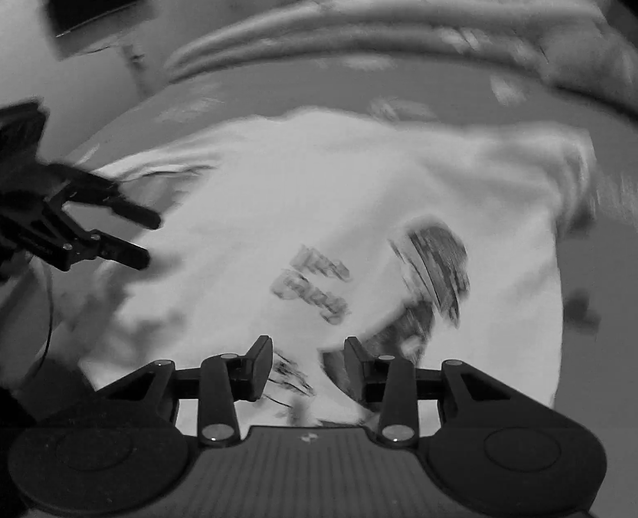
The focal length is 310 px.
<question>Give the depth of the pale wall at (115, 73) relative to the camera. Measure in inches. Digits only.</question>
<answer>50.9</answer>
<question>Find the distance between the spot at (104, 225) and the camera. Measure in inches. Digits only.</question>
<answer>14.7</answer>
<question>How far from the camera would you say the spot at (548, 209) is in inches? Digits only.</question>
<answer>7.6</answer>
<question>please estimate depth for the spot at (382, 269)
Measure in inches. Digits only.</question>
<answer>9.2</answer>
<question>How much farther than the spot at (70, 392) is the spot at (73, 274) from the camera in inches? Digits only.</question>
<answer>4.6</answer>
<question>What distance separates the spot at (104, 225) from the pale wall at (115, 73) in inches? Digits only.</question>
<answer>67.0</answer>
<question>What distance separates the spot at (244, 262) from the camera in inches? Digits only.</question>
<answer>10.4</answer>
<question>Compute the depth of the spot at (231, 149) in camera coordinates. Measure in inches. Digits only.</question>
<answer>16.1</answer>
